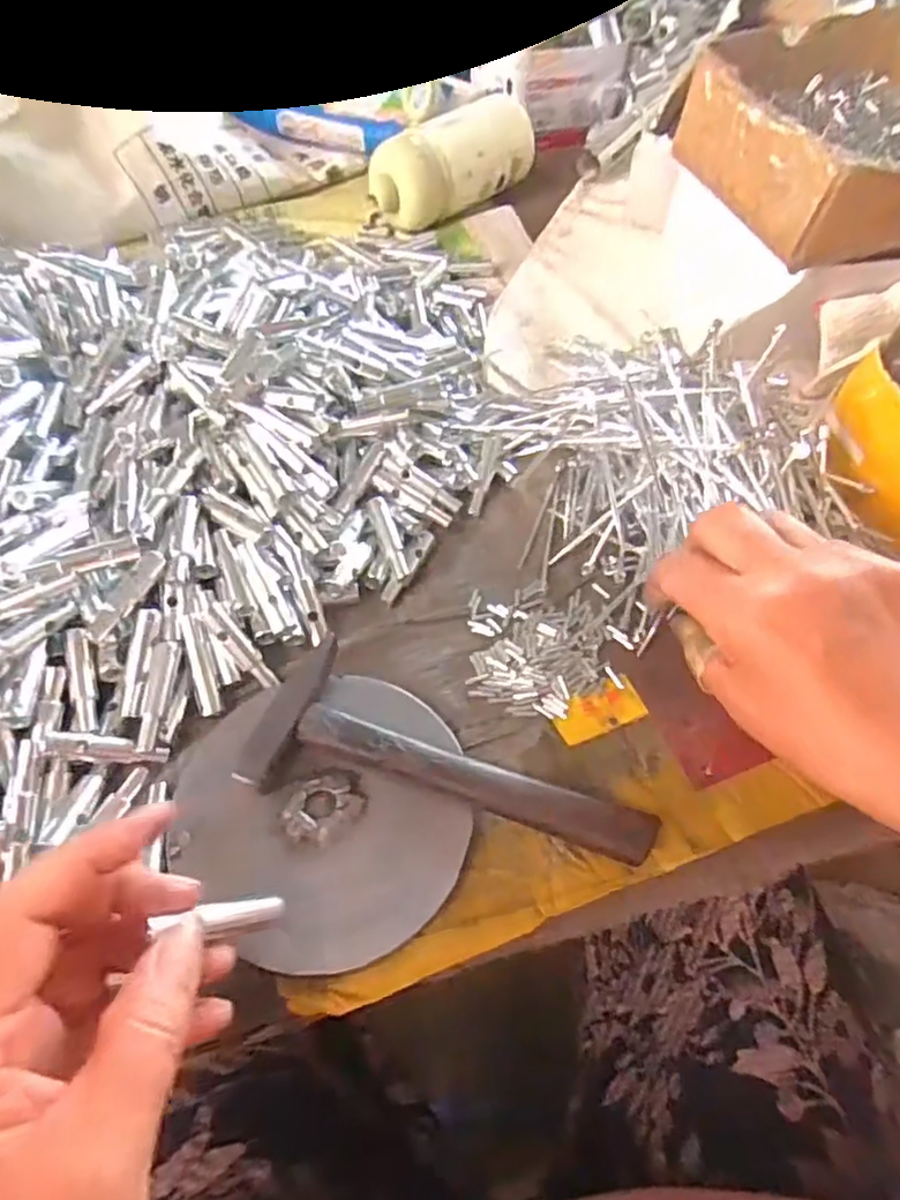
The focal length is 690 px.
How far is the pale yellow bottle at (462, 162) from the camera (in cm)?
56.5
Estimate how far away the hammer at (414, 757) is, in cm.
31.0
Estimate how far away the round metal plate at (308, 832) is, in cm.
30.2
